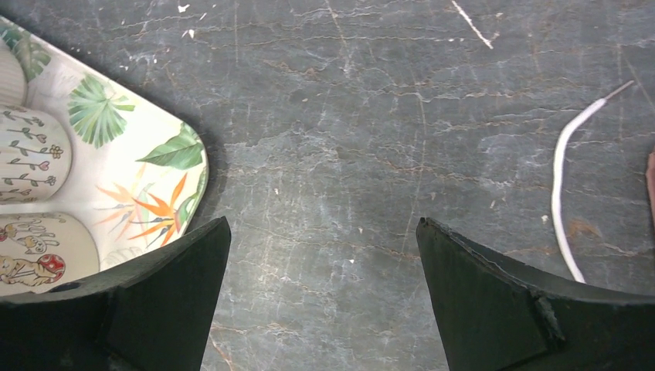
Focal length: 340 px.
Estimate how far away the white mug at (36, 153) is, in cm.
29.5
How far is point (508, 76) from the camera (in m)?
0.227
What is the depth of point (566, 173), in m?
0.217
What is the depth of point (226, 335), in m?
0.274
